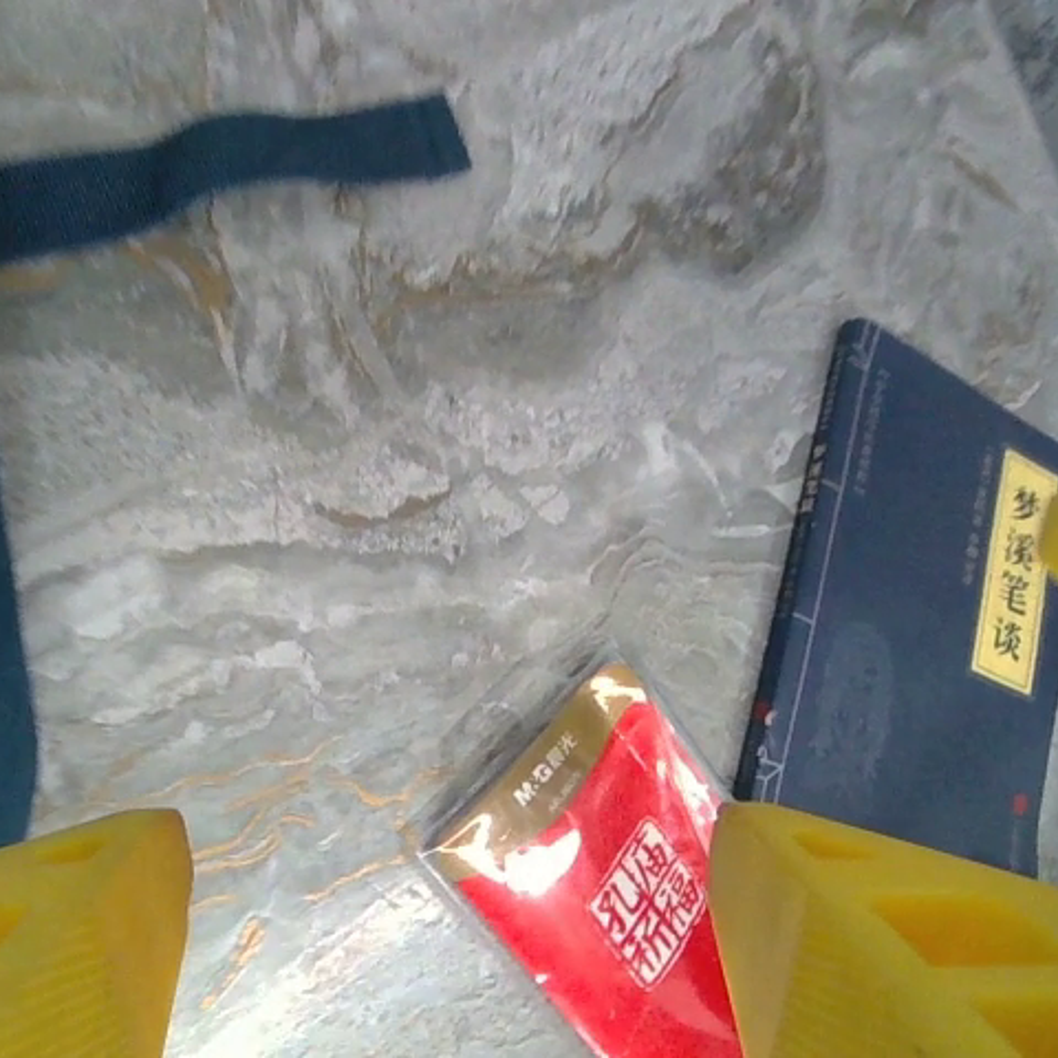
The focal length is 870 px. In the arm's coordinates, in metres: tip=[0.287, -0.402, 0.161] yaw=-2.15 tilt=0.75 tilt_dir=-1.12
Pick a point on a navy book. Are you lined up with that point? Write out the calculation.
Navy book: pixel (909, 598)
Where the gripper would land if it went straight down: (211, 762)
Offset right in the image ≈ 0.243 m
Offset up in the image ≈ 0.049 m
Image right, in the arm's axes = (cos(yaw), sin(yaw)) = (cos(-2.15), sin(-2.15)) = (-0.547, -0.837)
Image up, in the arm's axes = (-sin(yaw), cos(yaw)) = (0.837, -0.547)
Move = offset right × image right + offset up × image up = 0.243 × (-0.547, -0.837) + 0.049 × (0.837, -0.547) = (-0.092, -0.230) m
Target = tip + move = (0.287, -0.402) + (-0.092, -0.230) = (0.195, -0.632) m
Length of the move = √((-0.092)² + (-0.230)²) = 0.248 m
Lined up (within 0.02 m)? 0.248 ≥ 0.02, so no
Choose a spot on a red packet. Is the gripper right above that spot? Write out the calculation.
Red packet: pixel (600, 871)
Where the gripper would land if it went straight down: (211, 762)
Offset right in the image ≈ 0.108 m
Offset up in the image ≈ -0.033 m
Image right, in the arm's axes = (cos(yaw), sin(yaw)) = (cos(-2.15), sin(-2.15)) = (-0.547, -0.837)
Image up, in the arm's axes = (-sin(yaw), cos(yaw)) = (0.837, -0.547)
Move = offset right × image right + offset up × image up = 0.108 × (-0.547, -0.837) + (-0.033) × (0.837, -0.547) = (-0.087, -0.072) m
Target = tip + move = (0.287, -0.402) + (-0.087, -0.072) = (0.200, -0.474) m
Length of the move = √((-0.087)² + (-0.072)²) = 0.113 m
Lined up (within 0.02 m)? 0.113 ≥ 0.02, so no
